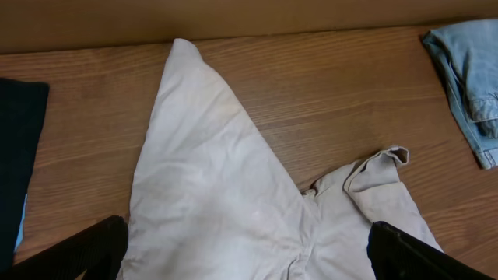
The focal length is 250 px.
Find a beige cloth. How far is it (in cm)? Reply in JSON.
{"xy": [227, 225], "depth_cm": 37.1}
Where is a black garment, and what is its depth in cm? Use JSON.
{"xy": [23, 96], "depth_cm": 34.4}
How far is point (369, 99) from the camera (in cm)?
48.2
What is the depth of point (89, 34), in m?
0.35
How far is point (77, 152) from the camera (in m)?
0.35
